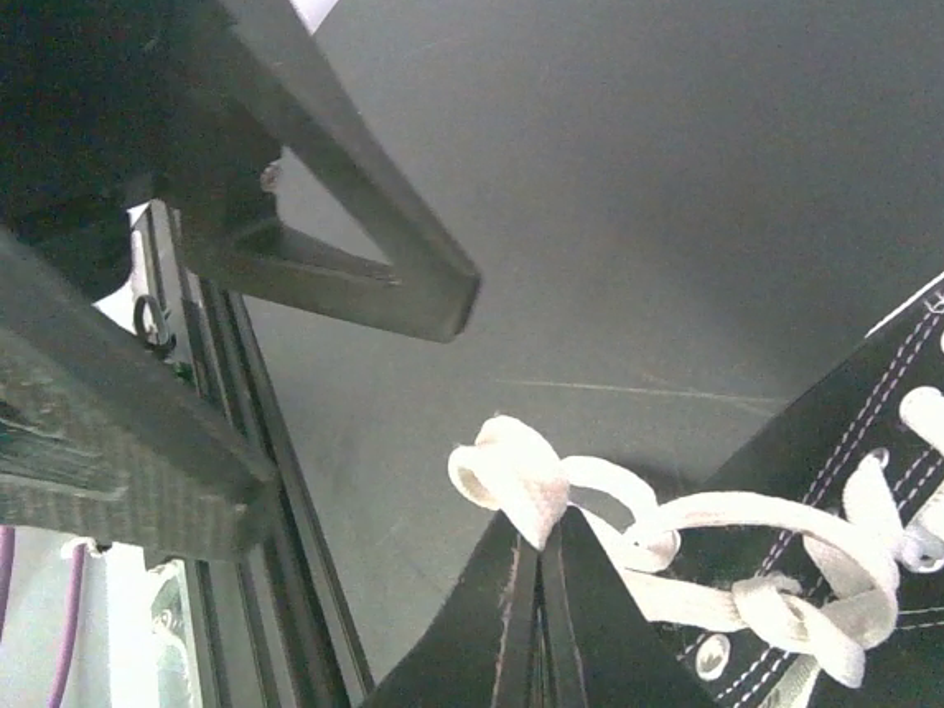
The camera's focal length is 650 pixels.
Straight-line range from the fingertips to the shoe at 873,531: 2.7 inches.
